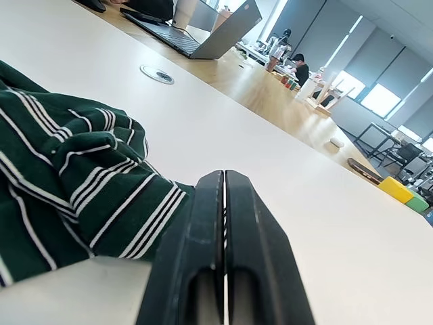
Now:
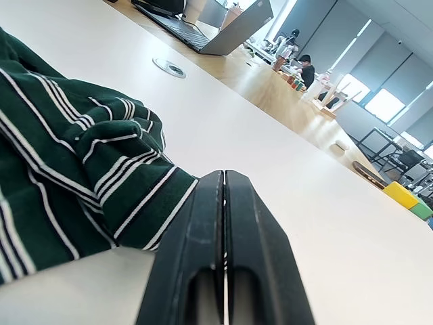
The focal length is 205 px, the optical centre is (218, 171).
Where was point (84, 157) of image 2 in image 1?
[60, 169]
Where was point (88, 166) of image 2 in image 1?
[64, 178]
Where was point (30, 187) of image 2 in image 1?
[10, 201]
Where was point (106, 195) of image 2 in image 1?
[81, 206]
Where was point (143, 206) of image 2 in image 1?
[118, 215]
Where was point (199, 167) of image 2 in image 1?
[186, 172]
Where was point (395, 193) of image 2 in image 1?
[390, 189]
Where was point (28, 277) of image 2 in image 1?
[6, 289]
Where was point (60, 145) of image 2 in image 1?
[38, 159]
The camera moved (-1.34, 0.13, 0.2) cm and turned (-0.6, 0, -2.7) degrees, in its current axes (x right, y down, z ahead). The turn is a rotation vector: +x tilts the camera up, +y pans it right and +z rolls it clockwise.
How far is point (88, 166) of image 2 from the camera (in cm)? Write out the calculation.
In image 1: (64, 178)
Lens distortion: small
Corrected for the turn = (64, 178) rotated by (0.6, 0, 2.7) degrees = (64, 169)
Parallax in x = 64 - 88 = -24 px
Pixels from centre = 64 - 218 = -154 px
Depth = (focal length × move right - pixels from centre × move ahead) / parallax = (205 × (-1.34) - (-154) × 0.2) / (-24) = (-274.7 - (-30.8)) / (-24) = -243.9 / (-24) = 10.2 cm
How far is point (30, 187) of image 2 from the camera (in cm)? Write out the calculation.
In image 1: (10, 201)
Lens distortion: small
Corrected for the turn = (10, 201) rotated by (0.6, 0, 2.7) degrees = (9, 189)
Parallax in x = 9 - 30 = -21 px
Pixels from centre = 9 - 218 = -209 px
Depth = (focal length × move right - pixels from centre × move ahead) / parallax = (205 × (-1.34) - (-209) × 0.2) / (-21) = (-274.7 - (-41.8)) / (-21) = -232.9 / (-21) = 11.1 cm
